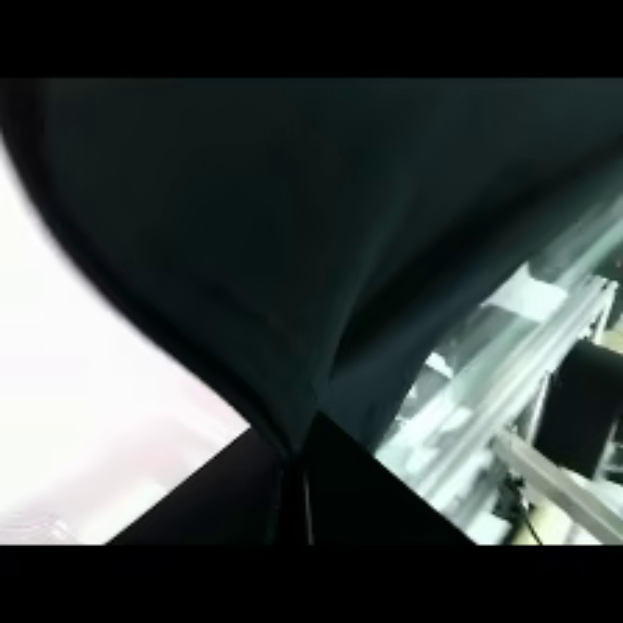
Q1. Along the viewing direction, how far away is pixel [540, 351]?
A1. 68.1cm.

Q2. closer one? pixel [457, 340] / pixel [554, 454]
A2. Pixel [457, 340].

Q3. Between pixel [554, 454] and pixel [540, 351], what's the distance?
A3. 14.0cm.

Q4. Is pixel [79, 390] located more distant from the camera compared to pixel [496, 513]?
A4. No.

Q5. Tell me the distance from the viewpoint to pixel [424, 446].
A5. 50.6cm.

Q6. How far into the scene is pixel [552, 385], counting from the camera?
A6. 71.2cm.

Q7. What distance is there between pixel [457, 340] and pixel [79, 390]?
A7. 32.6cm.

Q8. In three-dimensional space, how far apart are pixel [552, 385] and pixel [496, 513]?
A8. 16.8cm.

